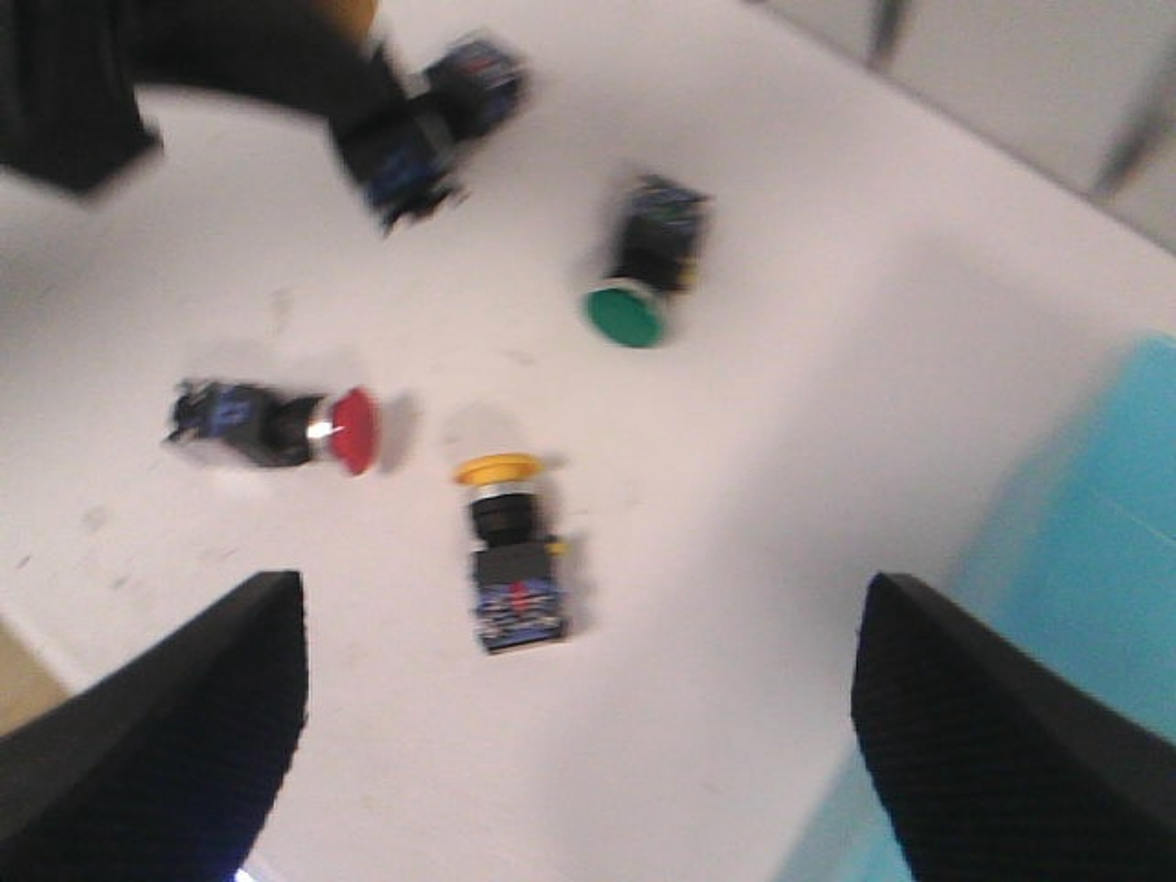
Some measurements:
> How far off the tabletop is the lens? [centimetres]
39.6 cm
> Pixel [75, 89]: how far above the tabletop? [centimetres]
26.4 cm
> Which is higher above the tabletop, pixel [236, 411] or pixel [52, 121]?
Pixel [52, 121]
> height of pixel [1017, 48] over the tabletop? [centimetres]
7.2 cm
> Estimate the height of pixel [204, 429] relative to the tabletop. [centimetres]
3.8 cm
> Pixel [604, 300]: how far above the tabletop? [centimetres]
2.7 cm
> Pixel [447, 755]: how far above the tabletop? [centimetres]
0.0 cm
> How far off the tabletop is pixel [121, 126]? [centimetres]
25.5 cm
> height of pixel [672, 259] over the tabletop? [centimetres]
2.5 cm
